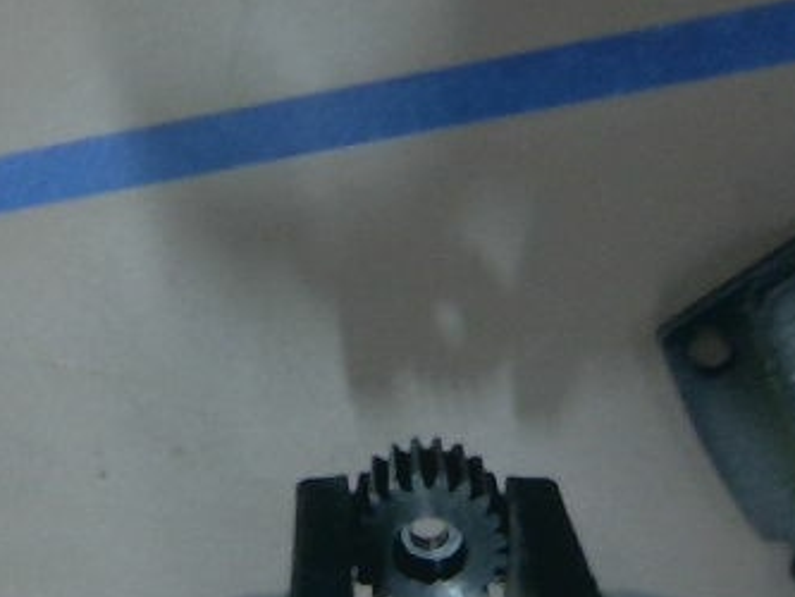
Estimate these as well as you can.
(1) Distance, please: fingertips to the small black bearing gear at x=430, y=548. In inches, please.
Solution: 0.6 inches
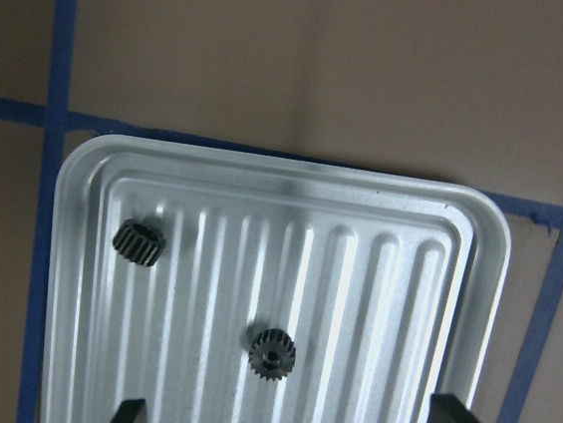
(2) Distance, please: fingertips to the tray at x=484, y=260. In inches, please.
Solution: 4.5 inches
